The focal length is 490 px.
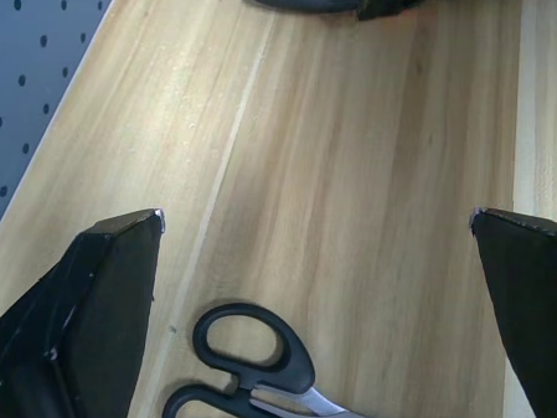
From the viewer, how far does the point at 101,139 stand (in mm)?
249

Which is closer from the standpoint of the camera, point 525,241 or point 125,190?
point 525,241

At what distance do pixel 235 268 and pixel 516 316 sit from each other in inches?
5.79

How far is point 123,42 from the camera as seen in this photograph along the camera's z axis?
27.1 cm

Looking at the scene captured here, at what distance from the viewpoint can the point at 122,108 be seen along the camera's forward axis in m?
0.255

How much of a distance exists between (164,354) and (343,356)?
0.075 metres

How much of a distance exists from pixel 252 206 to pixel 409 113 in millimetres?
91

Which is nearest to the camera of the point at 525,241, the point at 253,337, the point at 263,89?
the point at 525,241

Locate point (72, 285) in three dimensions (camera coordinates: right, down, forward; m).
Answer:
(-0.029, 0.011, 0.070)

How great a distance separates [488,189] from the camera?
0.227 meters

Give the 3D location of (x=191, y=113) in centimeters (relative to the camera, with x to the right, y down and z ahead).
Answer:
(-4.5, -4.9, 25.0)

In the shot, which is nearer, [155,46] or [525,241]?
[525,241]

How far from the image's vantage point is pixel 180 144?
0.803 ft

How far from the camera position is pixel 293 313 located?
0.700ft

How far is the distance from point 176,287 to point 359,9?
173mm

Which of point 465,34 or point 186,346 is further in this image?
point 465,34

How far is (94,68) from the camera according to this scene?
10.47 inches

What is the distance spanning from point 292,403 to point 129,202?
0.384ft

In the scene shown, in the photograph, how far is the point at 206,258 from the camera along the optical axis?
8.81 inches

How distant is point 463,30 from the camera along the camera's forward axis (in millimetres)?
259

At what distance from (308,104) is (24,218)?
0.150 meters

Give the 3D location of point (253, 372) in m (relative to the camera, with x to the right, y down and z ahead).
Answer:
(-0.010, 0.066, 0.202)

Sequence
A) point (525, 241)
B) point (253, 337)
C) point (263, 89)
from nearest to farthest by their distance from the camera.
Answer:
point (525, 241)
point (253, 337)
point (263, 89)
